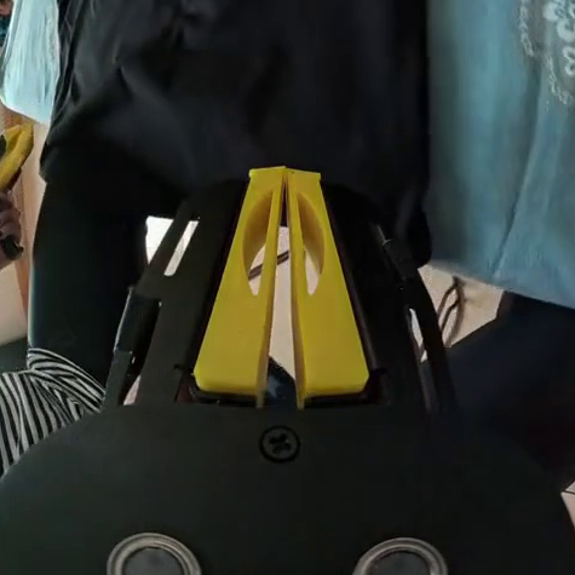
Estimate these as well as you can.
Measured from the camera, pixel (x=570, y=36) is 0.127m away.
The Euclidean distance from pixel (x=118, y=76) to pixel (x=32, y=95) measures 0.555m.
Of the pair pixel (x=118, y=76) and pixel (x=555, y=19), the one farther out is pixel (x=118, y=76).
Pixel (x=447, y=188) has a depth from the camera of 0.213m.
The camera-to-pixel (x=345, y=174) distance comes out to 0.232m.
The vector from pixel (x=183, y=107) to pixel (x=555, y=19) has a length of 0.328m.
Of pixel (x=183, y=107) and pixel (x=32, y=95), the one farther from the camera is pixel (x=32, y=95).
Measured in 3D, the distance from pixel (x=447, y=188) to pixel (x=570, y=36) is 0.137m.
